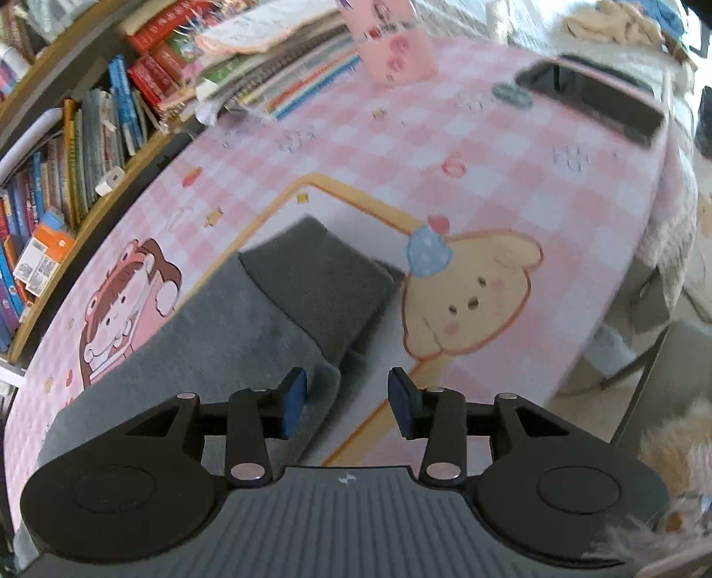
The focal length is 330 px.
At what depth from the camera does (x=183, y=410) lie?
7.8 cm

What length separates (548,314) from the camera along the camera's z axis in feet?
0.52

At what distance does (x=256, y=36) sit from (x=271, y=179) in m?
0.24

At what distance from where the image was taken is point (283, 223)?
10.81 inches

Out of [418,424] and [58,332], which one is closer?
[418,424]

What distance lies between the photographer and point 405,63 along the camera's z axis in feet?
0.95

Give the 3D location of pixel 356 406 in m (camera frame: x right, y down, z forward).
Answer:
(0.007, 0.061, 0.180)

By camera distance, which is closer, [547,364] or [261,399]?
[261,399]

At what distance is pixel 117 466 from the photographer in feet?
0.16

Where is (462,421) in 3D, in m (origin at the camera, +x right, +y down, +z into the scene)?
(0.029, 0.030, 0.074)

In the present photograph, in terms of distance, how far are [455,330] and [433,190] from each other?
0.11 metres

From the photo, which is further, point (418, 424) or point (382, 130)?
point (382, 130)

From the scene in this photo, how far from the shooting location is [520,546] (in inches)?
1.40

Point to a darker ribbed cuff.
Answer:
(316, 285)

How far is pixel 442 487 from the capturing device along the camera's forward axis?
5.4 centimetres

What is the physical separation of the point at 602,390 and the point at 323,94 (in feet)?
2.65

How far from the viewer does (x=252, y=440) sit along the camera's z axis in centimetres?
6.7

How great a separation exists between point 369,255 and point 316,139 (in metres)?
0.17
